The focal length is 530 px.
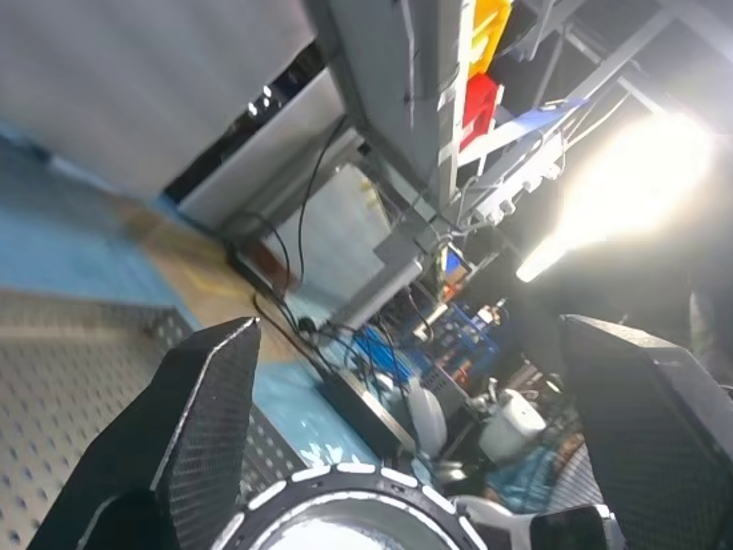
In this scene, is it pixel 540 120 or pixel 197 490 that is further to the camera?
pixel 540 120

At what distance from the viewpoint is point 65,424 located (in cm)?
32.3

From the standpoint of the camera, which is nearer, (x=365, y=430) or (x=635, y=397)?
(x=635, y=397)

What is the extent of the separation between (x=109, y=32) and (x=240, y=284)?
1.731 feet

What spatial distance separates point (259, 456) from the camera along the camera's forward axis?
496mm

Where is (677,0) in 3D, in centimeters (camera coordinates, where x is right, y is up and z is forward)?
(66.5, 58.8, 114.0)

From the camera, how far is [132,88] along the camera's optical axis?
0.687m

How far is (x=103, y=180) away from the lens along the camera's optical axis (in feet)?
2.537

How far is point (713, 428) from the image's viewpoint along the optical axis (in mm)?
67

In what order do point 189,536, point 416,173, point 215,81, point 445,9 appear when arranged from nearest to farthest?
1. point 189,536
2. point 445,9
3. point 215,81
4. point 416,173

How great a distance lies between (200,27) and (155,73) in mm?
86

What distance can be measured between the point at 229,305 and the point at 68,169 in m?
0.309

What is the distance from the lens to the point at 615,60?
1141 mm

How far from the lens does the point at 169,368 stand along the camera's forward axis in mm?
79

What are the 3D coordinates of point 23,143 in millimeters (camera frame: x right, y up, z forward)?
(-429, 165, 637)

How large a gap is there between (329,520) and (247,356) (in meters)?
0.037

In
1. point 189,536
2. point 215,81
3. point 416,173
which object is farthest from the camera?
point 416,173

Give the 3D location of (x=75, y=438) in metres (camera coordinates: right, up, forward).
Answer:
(-0.184, -0.104, 0.321)

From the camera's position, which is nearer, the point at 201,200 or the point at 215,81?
the point at 215,81

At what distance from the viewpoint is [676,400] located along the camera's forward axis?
7.2 cm

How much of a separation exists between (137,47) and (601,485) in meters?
0.722

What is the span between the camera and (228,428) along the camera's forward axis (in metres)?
0.088
